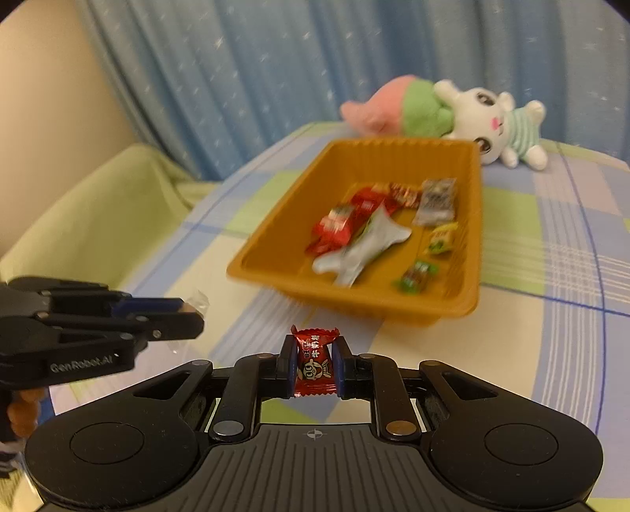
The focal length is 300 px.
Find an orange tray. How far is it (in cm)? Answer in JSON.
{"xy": [272, 258], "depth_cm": 30.4}
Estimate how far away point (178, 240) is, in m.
0.481
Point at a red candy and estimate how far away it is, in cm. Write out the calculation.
Pixel: (315, 377)
Edges: (315, 328), (315, 394)
Span in pixels = 394 - 328 = 66 px
True span ≈ 3.0 cm
Depth = focal length × true span / span in pixels = 300 × 3.0 / 66 = 13.6 cm
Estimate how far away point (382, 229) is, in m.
0.315
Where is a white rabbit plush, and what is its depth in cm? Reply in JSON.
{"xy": [506, 132], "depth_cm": 33.2}
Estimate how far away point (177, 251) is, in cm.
45.7
